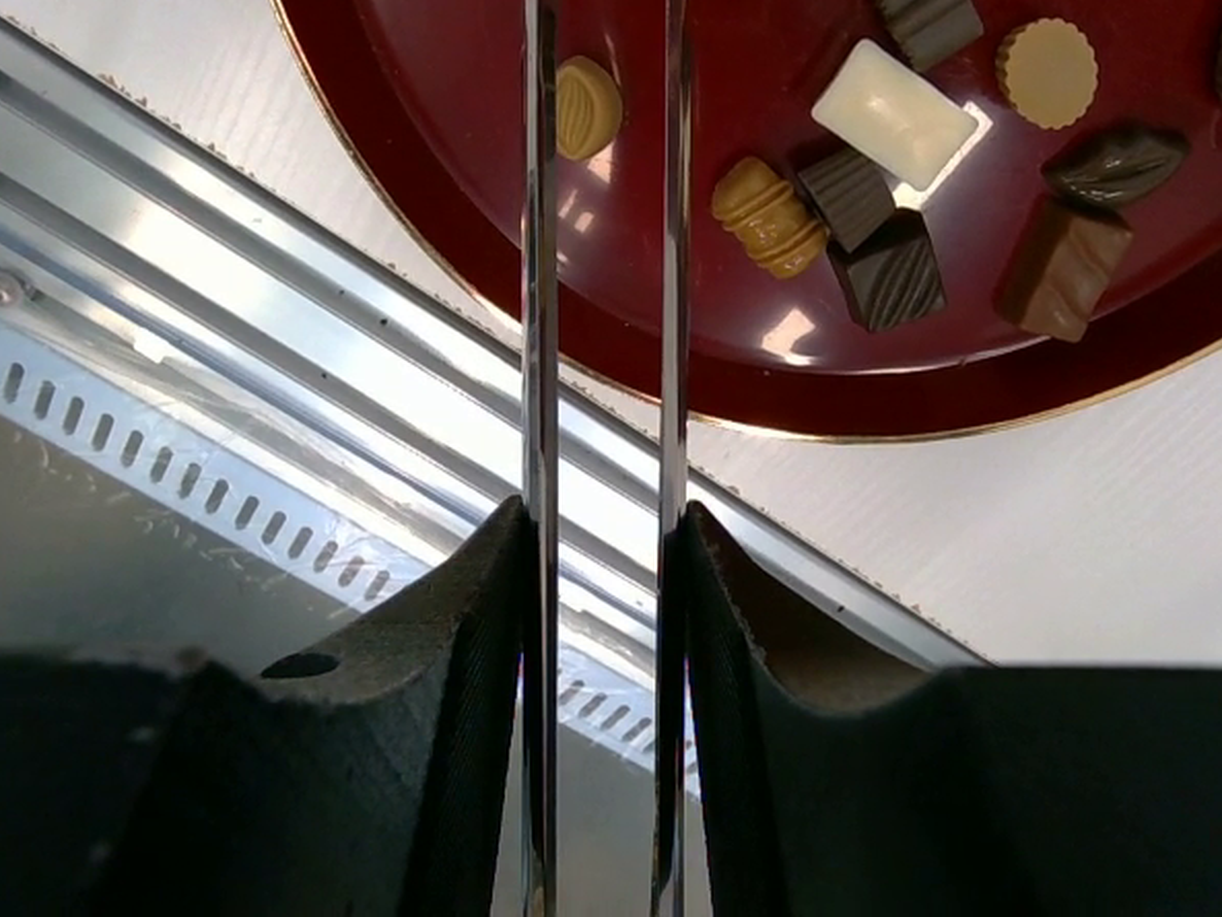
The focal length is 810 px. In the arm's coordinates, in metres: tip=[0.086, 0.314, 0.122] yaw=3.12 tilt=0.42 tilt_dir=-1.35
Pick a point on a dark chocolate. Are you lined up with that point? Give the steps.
Dark chocolate: at (1122, 165)
Where the gripper would land: (647, 325)
Error right in the picture ≈ 0.119 m
Error up in the picture ≈ 0.052 m
Picture right, in the arm's axes = (cos(yaw), sin(yaw)) = (cos(3.12), sin(3.12)) = (-1.000, 0.022)
Picture up, in the arm's axes = (-sin(yaw), cos(yaw)) = (-0.022, -1.000)
Move = error right * picture right + error up * picture up = 0.119 * (-1.000, 0.022) + 0.052 * (-0.022, -1.000) = (-0.120, -0.049) m
Target = tip + move = (0.086, 0.314) + (-0.120, -0.049) = (-0.034, 0.265) m
Distance to move = sqrt((-0.120)^2 + (-0.049)^2) = 0.130 m
Lined up (within 0.02 m)? 0.130 >= 0.02, so no
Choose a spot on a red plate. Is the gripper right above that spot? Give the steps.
Red plate: at (402, 15)
Where the gripper would land: (647, 325)
Error right in the picture ≈ -0.066 m
Error up in the picture ≈ 0.084 m
Picture right, in the arm's axes = (cos(yaw), sin(yaw)) = (cos(3.12), sin(3.12)) = (-1.000, 0.022)
Picture up, in the arm's axes = (-sin(yaw), cos(yaw)) = (-0.022, -1.000)
Move = error right * picture right + error up * picture up = -0.066 * (-1.000, 0.022) + 0.084 * (-0.022, -1.000) = (0.064, -0.085) m
Target = tip + move = (0.086, 0.314) + (0.064, -0.085) = (0.150, 0.229) m
Distance to move = sqrt(0.064^2 + (-0.085)^2) = 0.106 m
Lined up (within 0.02 m)? 0.106 >= 0.02, so no
